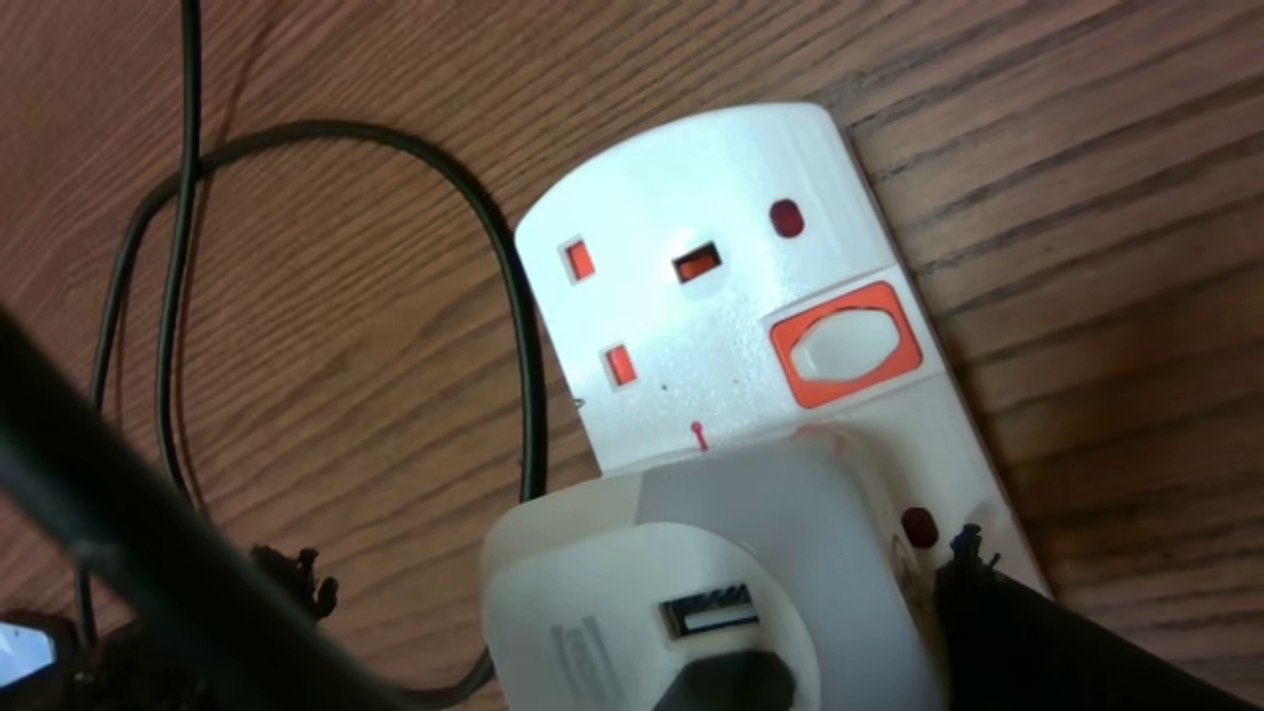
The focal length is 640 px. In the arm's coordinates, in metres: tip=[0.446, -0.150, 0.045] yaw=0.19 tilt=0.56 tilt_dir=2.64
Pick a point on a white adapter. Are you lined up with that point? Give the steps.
White adapter: at (672, 595)
Spot straight below the gripper: (624, 587)
Gap right in the image ≈ 0.010 m
Gap up in the image ≈ 0.004 m
Image right, in the arm's axes = (cos(yaw), sin(yaw)) = (cos(0.19), sin(0.19)) = (0.982, 0.189)
Image up, in the arm's axes = (-sin(yaw), cos(yaw)) = (-0.189, 0.982)
Move = gap right × image right + gap up × image up = 0.010 × (0.982, 0.189) + 0.004 × (-0.189, 0.982) = (0.009, 0.006) m
Goal = tip + move = (0.446, -0.150) + (0.009, 0.006) = (0.455, -0.144) m
Length of the move = √(0.009² + 0.006²) = 0.011 m
Lined up (within 0.02 m)? 0.011 < 0.02, so yes
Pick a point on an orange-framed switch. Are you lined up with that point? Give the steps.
Orange-framed switch: at (848, 344)
Spot straight below the gripper: (624, 587)
Gap right in the image ≈ 0.027 m
Gap up in the image ≈ 0.036 m
Image right, in the arm's axes = (cos(yaw), sin(yaw)) = (cos(0.19), sin(0.19)) = (0.982, 0.189)
Image up, in the arm's axes = (-sin(yaw), cos(yaw)) = (-0.189, 0.982)
Move = gap right × image right + gap up × image up = 0.027 × (0.982, 0.189) + 0.036 × (-0.189, 0.982) = (0.020, 0.040) m
Goal = tip + move = (0.446, -0.150) + (0.020, 0.040) = (0.466, -0.110) m
Length of the move = √(0.020² + 0.040²) = 0.045 m
Lined up (within 0.02 m)? 0.045 ≥ 0.02, so no
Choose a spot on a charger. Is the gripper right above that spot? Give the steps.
Charger: at (573, 573)
Spot straight below the gripper: (624, 587)
Gap right in the image ≈ -0.005 m
Gap up in the image ≈ 0.004 m
Image right, in the arm's axes = (cos(yaw), sin(yaw)) = (cos(0.19), sin(0.19)) = (0.982, 0.189)
Image up, in the arm's axes = (-sin(yaw), cos(yaw)) = (-0.189, 0.982)
Move = gap right × image right + gap up × image up = -0.005 × (0.982, 0.189) + 0.004 × (-0.189, 0.982) = (-0.006, 0.003) m
Goal = tip + move = (0.446, -0.150) + (-0.006, 0.003) = (0.440, -0.147) m
Length of the move = √((-0.006)² + 0.003²) = 0.007 m
Lined up (within 0.02 m)? 0.007 < 0.02, so yes
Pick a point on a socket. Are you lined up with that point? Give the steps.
Socket: at (711, 279)
Spot straight below the gripper: (624, 587)
Gap right in the image ≈ 0.004 m
Gap up in the image ≈ 0.046 m
Image right, in the arm's axes = (cos(yaw), sin(yaw)) = (cos(0.19), sin(0.19)) = (0.982, 0.189)
Image up, in the arm's axes = (-sin(yaw), cos(yaw)) = (-0.189, 0.982)
Move = gap right × image right + gap up × image up = 0.004 × (0.982, 0.189) + 0.046 × (-0.189, 0.982) = (-0.005, 0.046) m
Goal = tip + move = (0.446, -0.150) + (-0.005, 0.046) = (0.441, -0.104) m
Length of the move = √((-0.005)² + 0.046²) = 0.046 m
Lined up (within 0.02 m)? 0.046 ≥ 0.02, so no
